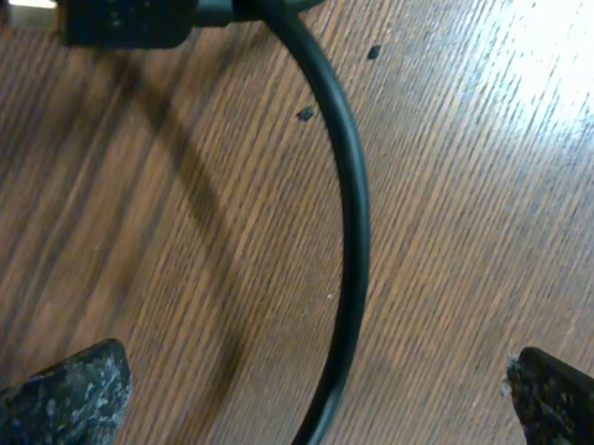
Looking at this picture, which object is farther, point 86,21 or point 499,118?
point 499,118

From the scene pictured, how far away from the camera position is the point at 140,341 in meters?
0.117

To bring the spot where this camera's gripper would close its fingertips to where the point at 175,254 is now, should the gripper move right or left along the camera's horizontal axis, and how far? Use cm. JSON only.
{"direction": "left", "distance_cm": 4.0}

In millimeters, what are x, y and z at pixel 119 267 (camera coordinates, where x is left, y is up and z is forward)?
(49, -12, 114)

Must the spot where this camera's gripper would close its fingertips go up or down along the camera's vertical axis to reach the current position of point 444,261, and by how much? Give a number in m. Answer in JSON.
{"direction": "up", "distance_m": 0.022}

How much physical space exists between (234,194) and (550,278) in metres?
0.102

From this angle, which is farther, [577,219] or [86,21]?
[577,219]

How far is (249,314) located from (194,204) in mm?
35

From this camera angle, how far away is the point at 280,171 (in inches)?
4.50

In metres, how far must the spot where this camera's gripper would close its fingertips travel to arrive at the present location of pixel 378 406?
0.040

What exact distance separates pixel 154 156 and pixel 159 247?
0.99 inches

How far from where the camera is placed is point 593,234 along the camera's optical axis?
0.121 m

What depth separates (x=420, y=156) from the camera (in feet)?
0.380

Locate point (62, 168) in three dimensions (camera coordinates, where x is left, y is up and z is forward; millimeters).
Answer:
(62, 14, 111)

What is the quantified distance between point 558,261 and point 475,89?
0.061 m

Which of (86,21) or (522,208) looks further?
(522,208)

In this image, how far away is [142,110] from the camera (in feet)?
0.364

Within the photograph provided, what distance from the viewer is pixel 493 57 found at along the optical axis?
0.375 feet

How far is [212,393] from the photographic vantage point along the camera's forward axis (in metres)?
0.119

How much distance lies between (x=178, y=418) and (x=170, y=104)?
0.293 ft

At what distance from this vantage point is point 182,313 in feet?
0.382

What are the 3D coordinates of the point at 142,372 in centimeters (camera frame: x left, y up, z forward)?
(4.4, -4.3, 11.7)

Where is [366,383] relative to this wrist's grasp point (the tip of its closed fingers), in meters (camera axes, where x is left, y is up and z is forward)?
(-0.015, -0.016, 0.026)

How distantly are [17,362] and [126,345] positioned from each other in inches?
1.13

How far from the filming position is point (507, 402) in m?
0.125
